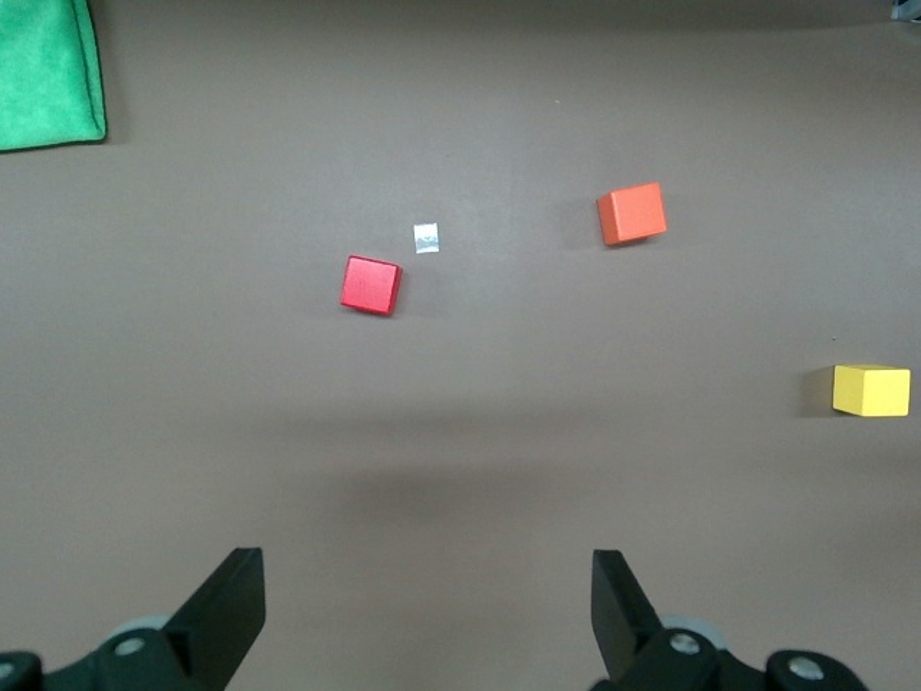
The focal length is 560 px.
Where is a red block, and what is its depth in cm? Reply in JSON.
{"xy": [631, 212], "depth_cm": 54.6}
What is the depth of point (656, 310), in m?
0.606
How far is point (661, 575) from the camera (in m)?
0.634
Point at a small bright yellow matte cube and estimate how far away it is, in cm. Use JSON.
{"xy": [868, 389], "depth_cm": 57.7}
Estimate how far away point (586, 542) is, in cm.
62.6
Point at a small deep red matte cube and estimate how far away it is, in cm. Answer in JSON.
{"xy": [371, 279], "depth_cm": 54.0}
